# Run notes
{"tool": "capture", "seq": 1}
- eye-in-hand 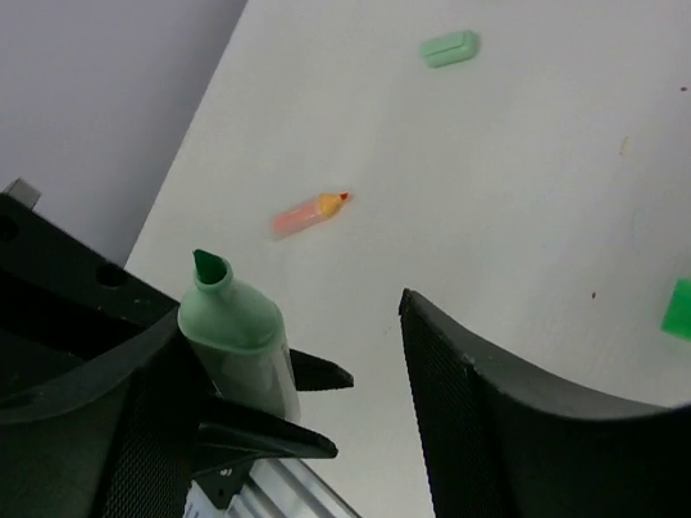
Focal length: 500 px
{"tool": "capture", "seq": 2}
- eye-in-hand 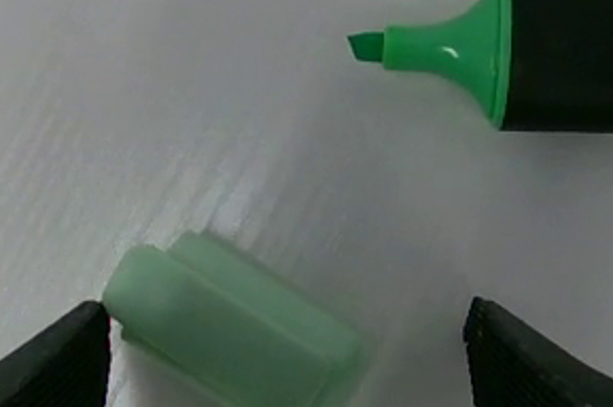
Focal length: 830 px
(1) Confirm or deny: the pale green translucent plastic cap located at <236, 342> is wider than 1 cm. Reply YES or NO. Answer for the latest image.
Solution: YES.
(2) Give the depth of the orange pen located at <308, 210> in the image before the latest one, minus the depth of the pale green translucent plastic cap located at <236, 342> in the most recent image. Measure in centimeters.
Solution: 32.3
